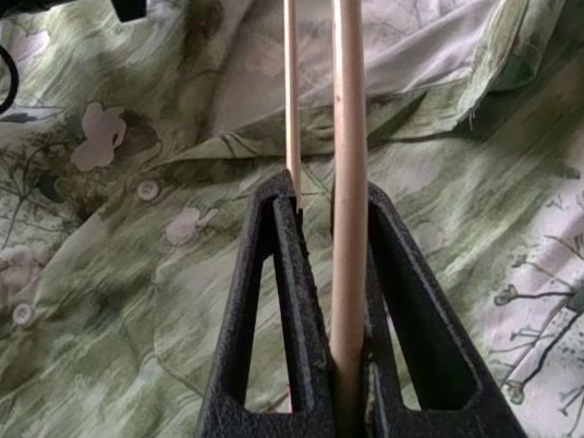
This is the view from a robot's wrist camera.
the camera and pixel (123, 267) more than 0.7 metres apart?
A: No
B: Yes

A

Which sits closer to the camera, pixel (306, 120) or pixel (55, 216), in this frame?
A: pixel (55, 216)
B: pixel (306, 120)

B

What is the depth value of pixel (563, 90)?
A: 0.185 metres
B: 0.320 metres

B

Can you tell how far pixel (72, 332) is from the camera?
A: 0.101 metres
B: 0.199 metres
C: 0.392 metres

C

depth from camera for pixel (221, 240)
A: 0.365 metres
B: 0.647 metres

A

Camera distance of pixel (21, 318)?
A: 0.742 metres
B: 0.402 metres

B

Pixel (72, 332) is how far from pixel (21, 318)?
A: 0.036 metres
B: 0.019 metres

A

